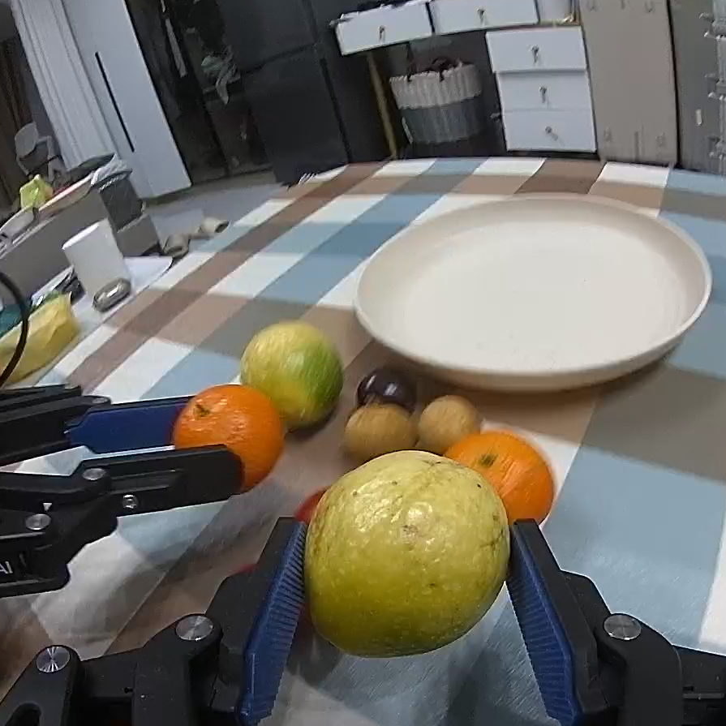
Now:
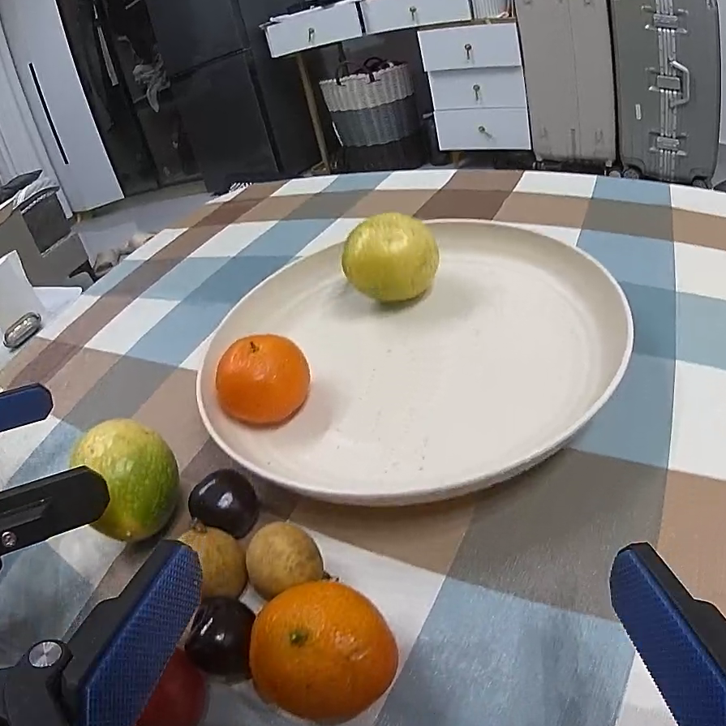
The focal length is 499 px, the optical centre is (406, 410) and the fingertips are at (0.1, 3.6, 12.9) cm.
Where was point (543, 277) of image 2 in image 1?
[633, 241]
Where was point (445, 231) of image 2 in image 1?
[550, 205]
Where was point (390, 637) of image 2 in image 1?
[550, 472]
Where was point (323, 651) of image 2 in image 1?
[506, 471]
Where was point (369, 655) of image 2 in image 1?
[539, 478]
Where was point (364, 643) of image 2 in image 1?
[534, 471]
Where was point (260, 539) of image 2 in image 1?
[434, 407]
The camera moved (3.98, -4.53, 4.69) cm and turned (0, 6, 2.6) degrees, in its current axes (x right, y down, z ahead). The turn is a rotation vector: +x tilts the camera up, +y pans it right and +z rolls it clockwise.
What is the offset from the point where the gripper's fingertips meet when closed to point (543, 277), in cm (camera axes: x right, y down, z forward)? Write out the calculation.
Same point in image 1: (633, 241)
Lens distortion: too large to triangulate
Depth by eye ≈ 27.5 cm
Right of the camera ≈ 8.0 cm
Down from the camera ≈ -7.7 cm
From the fingertips = (right, down, depth) - fingertips = (8.0, -7.7, 27.5) - (0.1, 3.6, 12.9) = (7.9, -11.3, 14.6) cm
Between the fingers? no
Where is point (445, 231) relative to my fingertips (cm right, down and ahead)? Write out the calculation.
Same point in image 1: (550, 205)
Lens distortion: too large to triangulate
Depth by eye ≈ 30.7 cm
Right of the camera ≈ 2.6 cm
Down from the camera ≈ -11.6 cm
From the fingertips = (right, down, depth) - fingertips = (2.6, -11.6, 30.7) - (0.1, 3.6, 12.9) = (2.5, -15.2, 17.8) cm
Between the fingers? no
